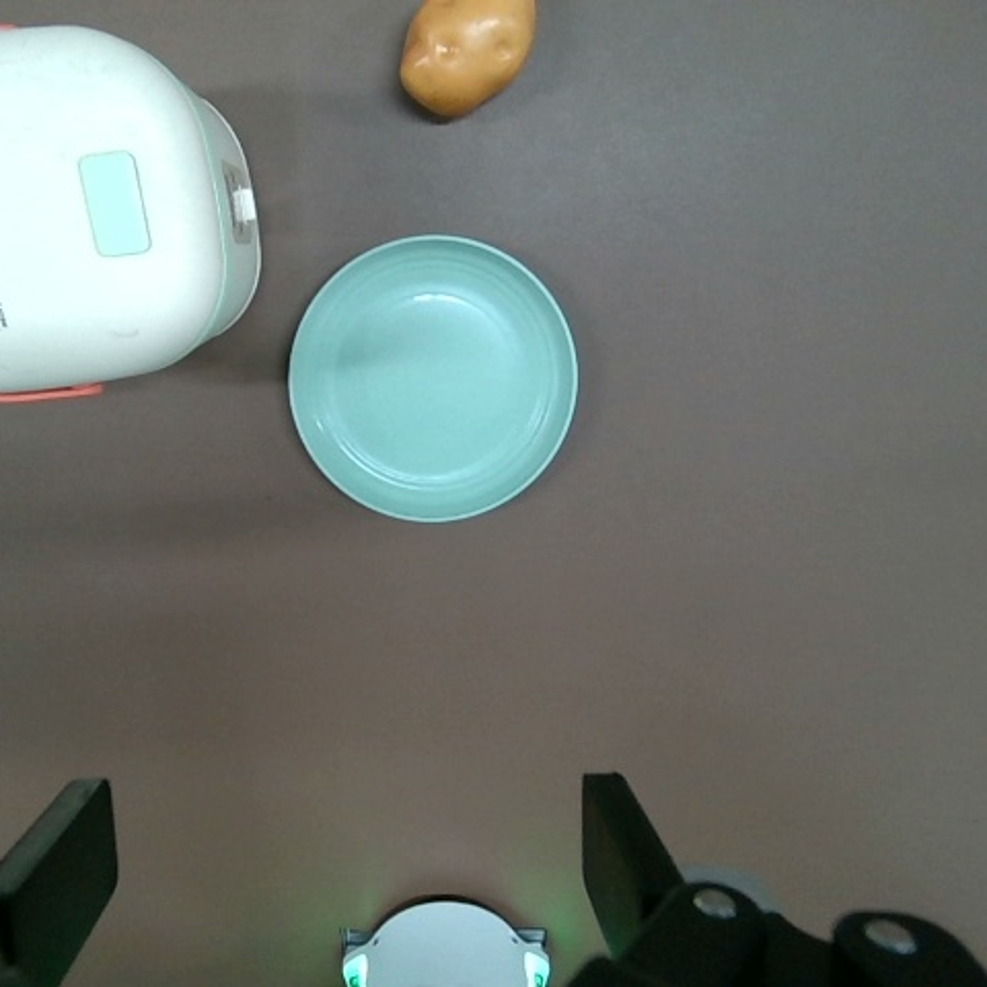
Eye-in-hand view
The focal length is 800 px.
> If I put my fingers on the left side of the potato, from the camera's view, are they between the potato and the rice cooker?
yes
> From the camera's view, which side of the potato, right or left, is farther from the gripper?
right
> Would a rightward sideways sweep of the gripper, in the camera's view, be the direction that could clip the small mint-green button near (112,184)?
no
